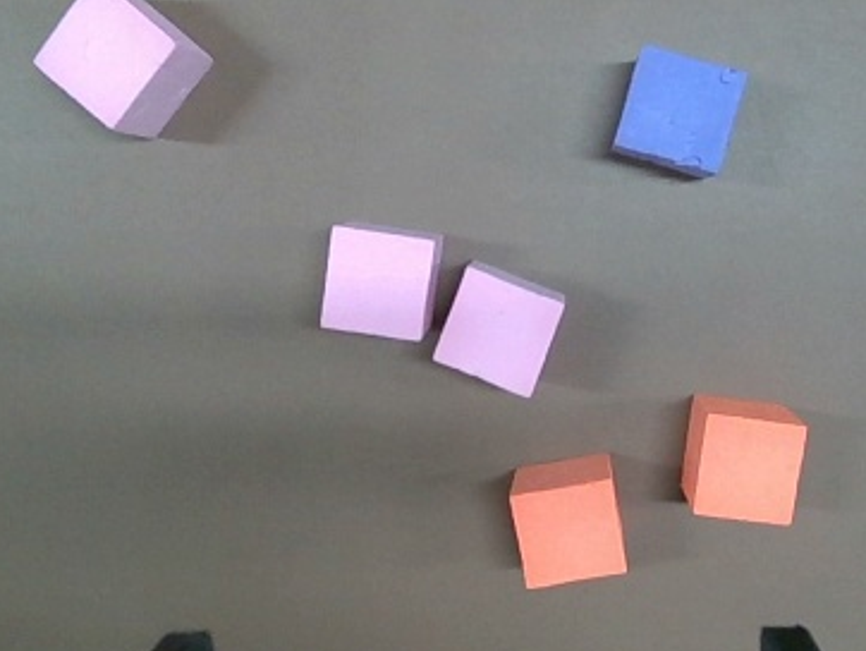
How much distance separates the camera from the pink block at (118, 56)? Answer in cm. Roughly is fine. Somewhere near 52cm.
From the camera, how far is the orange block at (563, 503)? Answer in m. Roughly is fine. The camera is 0.55m from the orange block at (563, 503).
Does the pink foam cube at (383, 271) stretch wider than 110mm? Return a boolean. false
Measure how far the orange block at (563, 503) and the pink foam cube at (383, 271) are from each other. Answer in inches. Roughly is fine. My estimate is 7in.
